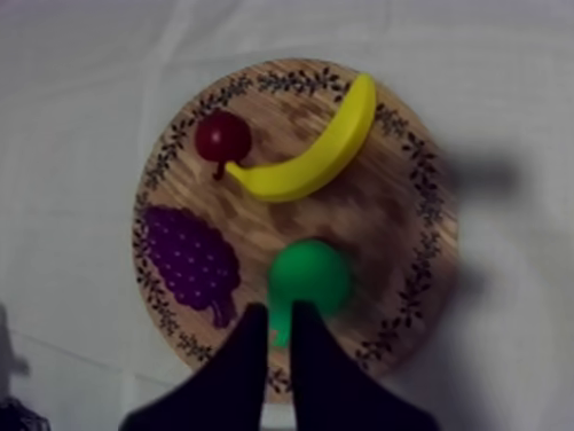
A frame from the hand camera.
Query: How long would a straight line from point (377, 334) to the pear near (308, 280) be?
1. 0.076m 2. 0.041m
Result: 1
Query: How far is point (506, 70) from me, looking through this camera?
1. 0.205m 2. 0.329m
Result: 2
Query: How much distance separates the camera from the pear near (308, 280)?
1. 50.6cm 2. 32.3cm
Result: 2
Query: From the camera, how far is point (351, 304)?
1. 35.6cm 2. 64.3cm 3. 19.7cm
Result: 1
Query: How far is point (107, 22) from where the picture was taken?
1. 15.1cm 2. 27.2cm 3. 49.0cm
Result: 3
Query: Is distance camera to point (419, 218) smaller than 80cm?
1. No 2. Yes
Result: 2
